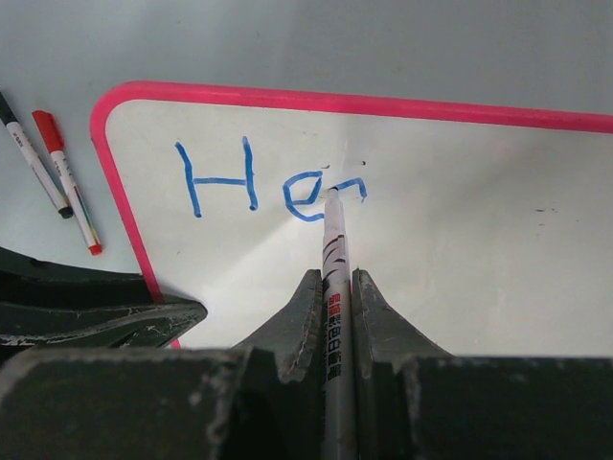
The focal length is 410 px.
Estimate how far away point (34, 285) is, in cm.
19.5
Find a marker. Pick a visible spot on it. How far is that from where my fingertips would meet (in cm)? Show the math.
Where the fingertips would meet: pixel (339, 279), depth ~ 14.9 cm
Marker: pixel (46, 122), depth ~ 37.2 cm
Forward = object depth - fingertip depth = 37.2 - 14.9 = 22.3 cm
Right of the fingertips ~ -26.9 cm
Down from the fingertips ~ -11.7 cm
Straight-line distance = sqrt(forward**2 + right**2 + down**2) = sqrt(22.3**2 + (-26.9)**2 + (-11.7)**2) = 36.8 cm
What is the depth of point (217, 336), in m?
0.266
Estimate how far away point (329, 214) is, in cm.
16.7
